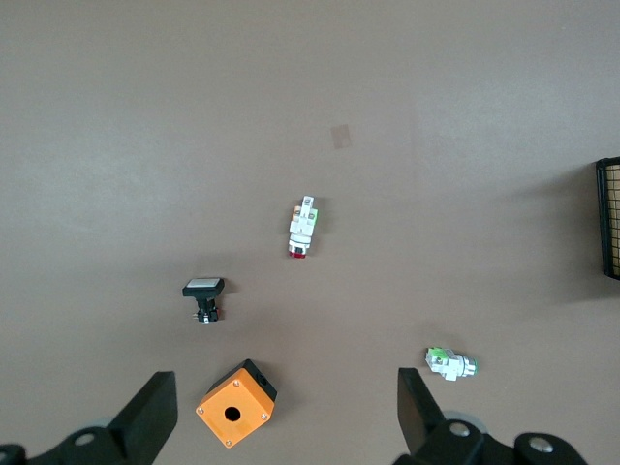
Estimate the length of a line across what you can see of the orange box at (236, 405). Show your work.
Actual size ≈ 9.6 cm
Edges: (210, 428), (266, 381)
Size in the image = √((266 - 210)² + (428 - 381)²) = 73 px
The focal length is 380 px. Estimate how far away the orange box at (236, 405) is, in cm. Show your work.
Depth = focal length · actual size / size in the image = 380 · 9.6 / 73 = 50.0 cm
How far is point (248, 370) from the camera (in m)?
0.530
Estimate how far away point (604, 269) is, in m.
0.506
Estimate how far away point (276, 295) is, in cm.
54.1
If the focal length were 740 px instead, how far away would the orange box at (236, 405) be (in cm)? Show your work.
Depth = focal length · actual size / size in the image = 740 · 9.6 / 73 = 97.3 cm
